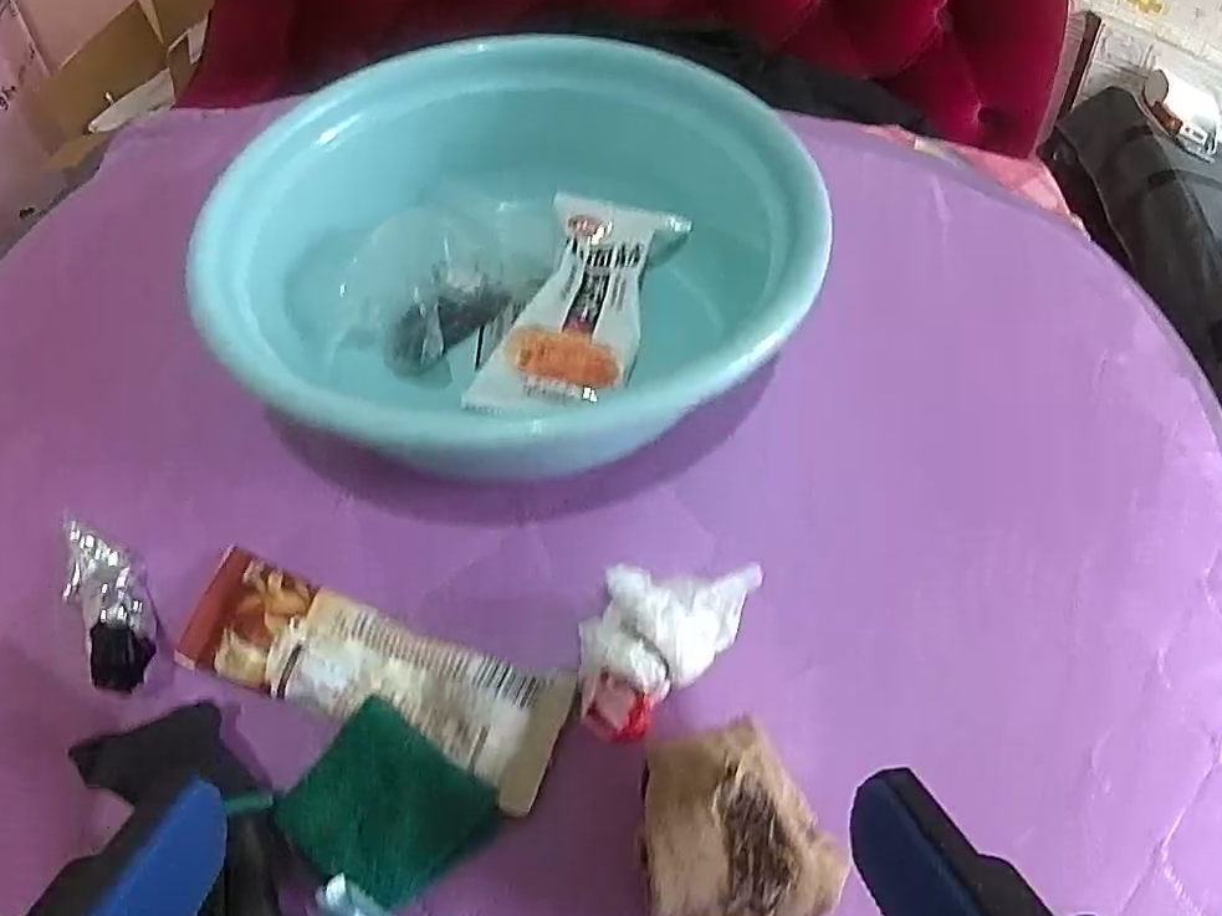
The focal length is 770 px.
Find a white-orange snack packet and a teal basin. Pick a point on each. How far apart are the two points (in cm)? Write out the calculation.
White-orange snack packet: pixel (577, 302), depth ≈ 34.5 cm
Teal basin: pixel (259, 338), depth ≈ 27.2 cm
Gap across the image ≈ 13.0 cm
Depth gap = 34.5 - 27.2 = 7.3 cm
Distance = sqrt(gap across the image^2 + depth gap^2) = sqrt(13.0^2 + 7.3^2) = 14.9 cm
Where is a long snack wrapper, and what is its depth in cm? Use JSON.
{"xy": [371, 660], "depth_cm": 28.7}
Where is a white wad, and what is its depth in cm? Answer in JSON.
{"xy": [661, 629], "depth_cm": 25.5}
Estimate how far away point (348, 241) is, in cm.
36.7
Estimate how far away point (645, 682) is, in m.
0.255
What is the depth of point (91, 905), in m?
0.072
